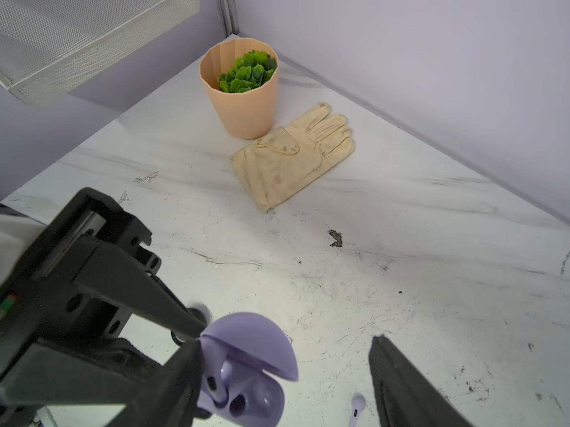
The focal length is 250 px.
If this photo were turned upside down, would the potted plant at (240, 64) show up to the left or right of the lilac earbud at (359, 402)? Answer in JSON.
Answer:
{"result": "right"}
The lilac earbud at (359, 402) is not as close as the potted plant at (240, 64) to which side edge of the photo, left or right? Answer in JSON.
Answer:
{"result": "left"}
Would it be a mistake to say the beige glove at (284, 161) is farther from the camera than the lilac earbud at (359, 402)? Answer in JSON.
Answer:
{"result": "no"}
